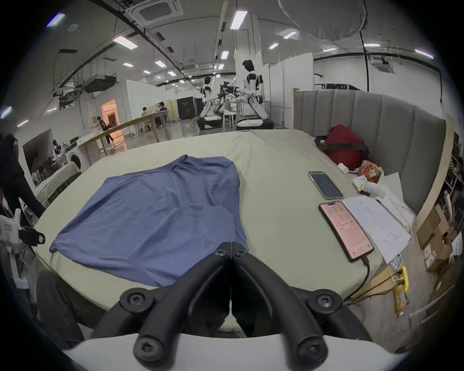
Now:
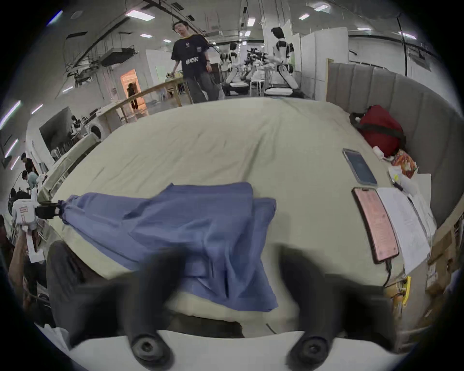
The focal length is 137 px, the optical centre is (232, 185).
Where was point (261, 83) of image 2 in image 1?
[233, 116]
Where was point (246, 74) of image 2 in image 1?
[219, 108]
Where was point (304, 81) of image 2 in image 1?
[273, 110]
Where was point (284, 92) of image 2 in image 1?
[255, 123]
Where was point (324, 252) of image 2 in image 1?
[299, 261]
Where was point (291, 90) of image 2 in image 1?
[261, 120]
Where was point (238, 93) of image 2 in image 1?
[212, 126]
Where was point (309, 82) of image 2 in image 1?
[278, 110]
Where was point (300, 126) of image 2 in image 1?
[269, 156]
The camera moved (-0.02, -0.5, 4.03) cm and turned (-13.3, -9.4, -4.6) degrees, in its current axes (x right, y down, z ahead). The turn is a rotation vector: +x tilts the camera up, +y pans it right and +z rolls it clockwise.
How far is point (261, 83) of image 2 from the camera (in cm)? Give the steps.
Match in image 1: (233, 116)
Lens distortion: too large to triangulate
Depth: about 247.5 cm
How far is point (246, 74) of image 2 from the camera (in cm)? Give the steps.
Match in image 1: (219, 108)
Lens distortion: too large to triangulate
Depth: about 365.9 cm
